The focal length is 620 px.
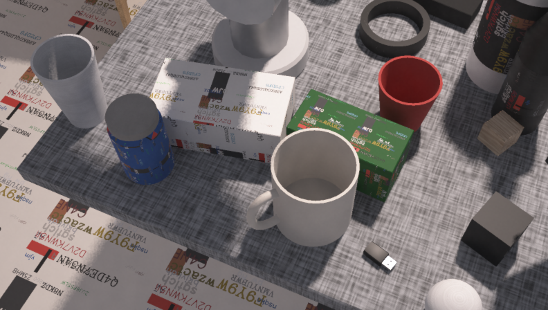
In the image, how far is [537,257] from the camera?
69.0cm

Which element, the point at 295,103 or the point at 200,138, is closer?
the point at 200,138

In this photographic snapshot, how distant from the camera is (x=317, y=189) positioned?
739 millimetres

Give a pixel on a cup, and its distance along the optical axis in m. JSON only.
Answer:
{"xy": [77, 89], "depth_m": 0.726}

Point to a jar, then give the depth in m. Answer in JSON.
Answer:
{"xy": [140, 138], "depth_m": 0.672}

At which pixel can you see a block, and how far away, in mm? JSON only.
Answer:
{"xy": [496, 228], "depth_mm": 652}

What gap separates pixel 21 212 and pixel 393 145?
1.317m

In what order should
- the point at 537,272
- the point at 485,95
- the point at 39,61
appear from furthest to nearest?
1. the point at 485,95
2. the point at 39,61
3. the point at 537,272

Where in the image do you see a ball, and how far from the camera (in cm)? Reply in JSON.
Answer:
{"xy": [453, 302], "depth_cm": 60.8}

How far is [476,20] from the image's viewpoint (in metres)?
0.885

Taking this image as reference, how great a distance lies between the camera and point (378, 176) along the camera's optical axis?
0.693 metres

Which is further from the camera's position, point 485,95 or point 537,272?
point 485,95

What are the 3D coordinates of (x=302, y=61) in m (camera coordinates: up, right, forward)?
(0.123, 0.037, 0.821)

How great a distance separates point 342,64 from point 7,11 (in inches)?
65.48

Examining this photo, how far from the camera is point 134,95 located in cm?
68.9

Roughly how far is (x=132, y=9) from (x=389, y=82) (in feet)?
5.032

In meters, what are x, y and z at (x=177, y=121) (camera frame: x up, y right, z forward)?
(0.039, -0.113, 0.730)

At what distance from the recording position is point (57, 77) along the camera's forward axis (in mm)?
776

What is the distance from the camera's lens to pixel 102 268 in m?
1.611

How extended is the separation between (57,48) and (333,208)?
388 millimetres

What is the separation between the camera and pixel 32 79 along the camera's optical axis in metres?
1.959
